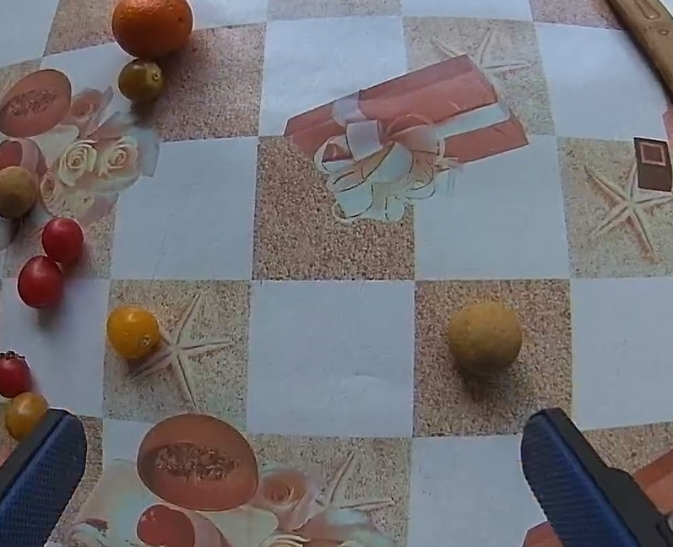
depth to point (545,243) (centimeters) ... 20
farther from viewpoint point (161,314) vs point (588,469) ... point (161,314)
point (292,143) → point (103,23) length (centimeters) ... 14
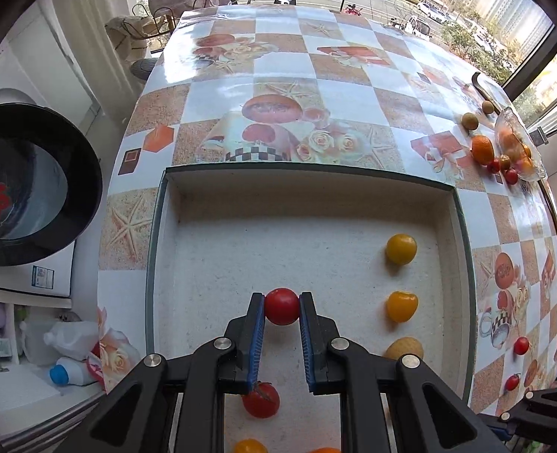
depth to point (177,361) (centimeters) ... 7
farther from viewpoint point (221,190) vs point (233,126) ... point (233,126)
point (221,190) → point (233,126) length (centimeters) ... 7
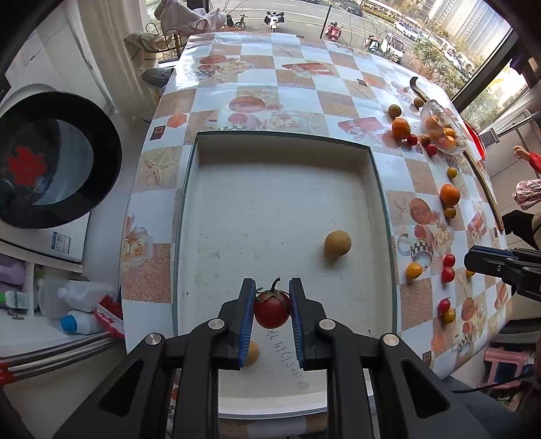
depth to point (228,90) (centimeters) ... 27
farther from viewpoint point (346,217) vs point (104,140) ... point (104,140)
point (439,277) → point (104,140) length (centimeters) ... 73
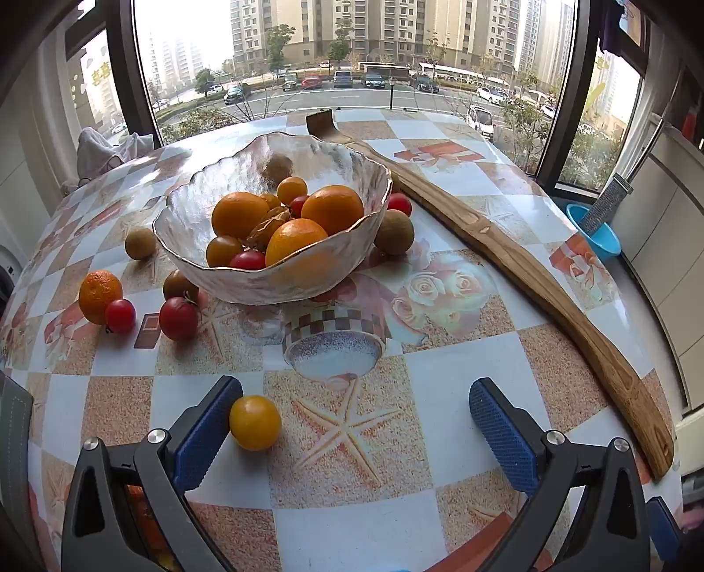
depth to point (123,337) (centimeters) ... 13
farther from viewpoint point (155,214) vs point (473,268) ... point (155,214)
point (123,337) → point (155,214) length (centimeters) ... 14
